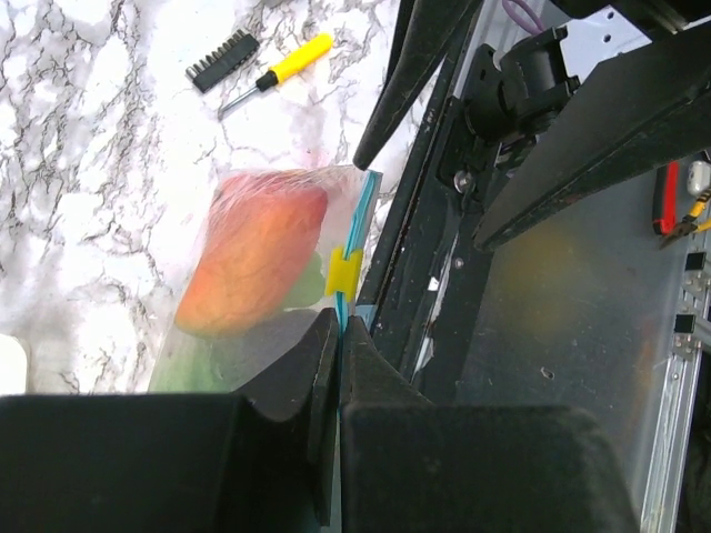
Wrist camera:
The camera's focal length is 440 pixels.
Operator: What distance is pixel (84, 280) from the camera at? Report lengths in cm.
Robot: The camera is 35.0 cm from pixel (84, 280).
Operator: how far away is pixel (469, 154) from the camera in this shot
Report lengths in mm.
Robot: 523 mm from the camera.
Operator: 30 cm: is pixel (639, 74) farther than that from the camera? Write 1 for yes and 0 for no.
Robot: 0
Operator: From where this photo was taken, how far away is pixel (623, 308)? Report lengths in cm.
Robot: It's roughly 63.8 cm from the lens.
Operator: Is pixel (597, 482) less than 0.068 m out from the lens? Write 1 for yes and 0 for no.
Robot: 1
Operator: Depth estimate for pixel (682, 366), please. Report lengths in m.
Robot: About 0.686 m.
